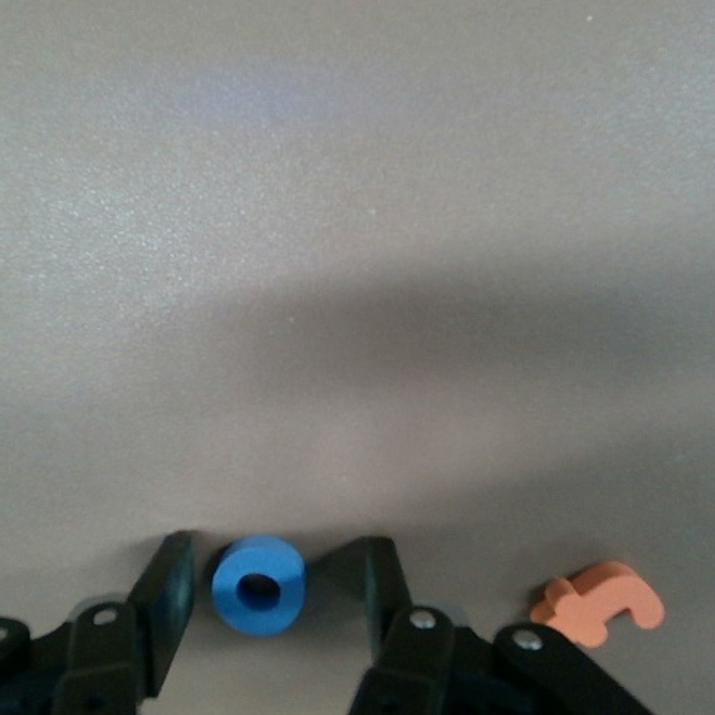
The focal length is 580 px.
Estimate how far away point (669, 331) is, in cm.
14.2
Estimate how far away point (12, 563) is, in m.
0.16
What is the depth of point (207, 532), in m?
0.16
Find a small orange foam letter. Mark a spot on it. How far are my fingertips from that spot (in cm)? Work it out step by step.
Where the fingertips would meet: at (280, 569), depth ≈ 16.4 cm
Small orange foam letter: at (577, 607), depth ≈ 14.6 cm
Ahead = object depth − fingertip depth = 14.6 − 16.4 = -1.8 cm
Right of the fingertips ≈ 7.7 cm
Down from the fingertips ≈ 0.3 cm
Distance = √(ahead² + right² + down²) = √((-1.8)² + 7.7² + 0.3²) = 7.9 cm
